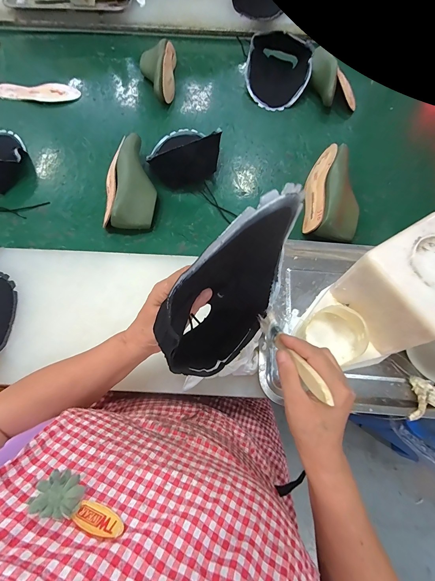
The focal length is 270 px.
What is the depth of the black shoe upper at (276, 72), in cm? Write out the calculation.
Opposite edges: (278, 31), (278, 110)
Real size ≈ 22.5 cm
Apparent size = 110 − 31 = 79 px
Depth = focal length × real size ÷ apparent size = 270 × 22.5 ÷ 79 = 76.9 cm
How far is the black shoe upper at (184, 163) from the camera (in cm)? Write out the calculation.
Opposite edges: (146, 160), (218, 160)
Real size ≈ 16.9 cm
Apparent size = 218 − 146 = 72 px
Depth = focal length × real size ÷ apparent size = 270 × 16.9 ÷ 72 = 63.4 cm
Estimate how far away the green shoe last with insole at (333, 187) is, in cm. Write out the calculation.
Opposite edges: (336, 143), (330, 241)
Real size ≈ 21.9 cm
Apparent size = √((336 − 330)² + (241 − 143)²) = 98 px
Depth = focal length × real size ÷ apparent size = 270 × 21.9 ÷ 98 = 60.3 cm
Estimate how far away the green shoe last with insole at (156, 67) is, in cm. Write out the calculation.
Opposite edges: (165, 38), (162, 102)
Real size ≈ 17.8 cm
Apparent size = √((165 − 162)² + (102 − 38)²) = 64 px
Depth = focal length × real size ÷ apparent size = 270 × 17.8 ÷ 64 = 75.1 cm
